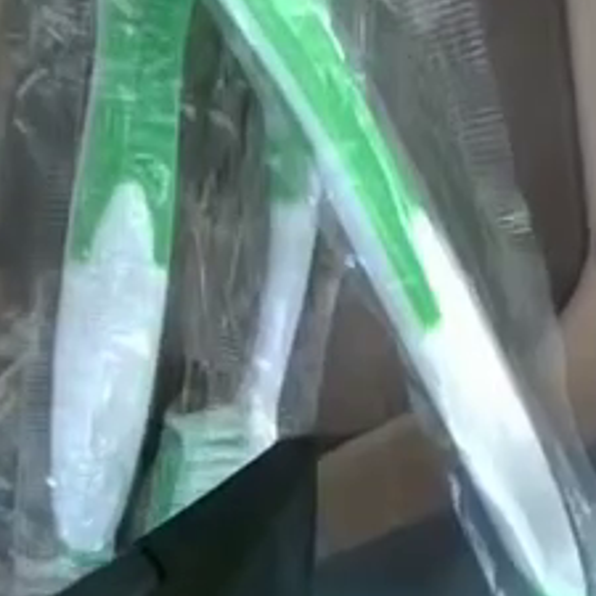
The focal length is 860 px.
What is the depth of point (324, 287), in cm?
13.9
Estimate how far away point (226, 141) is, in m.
0.12
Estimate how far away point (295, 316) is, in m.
0.14
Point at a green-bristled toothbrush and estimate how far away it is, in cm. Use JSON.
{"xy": [112, 298], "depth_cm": 11.9}
